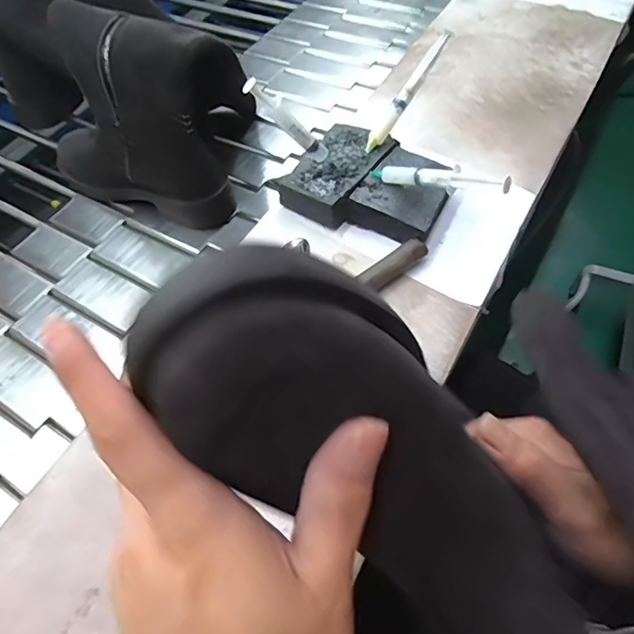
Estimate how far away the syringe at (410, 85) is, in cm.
52.8
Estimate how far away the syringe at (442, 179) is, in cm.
47.5
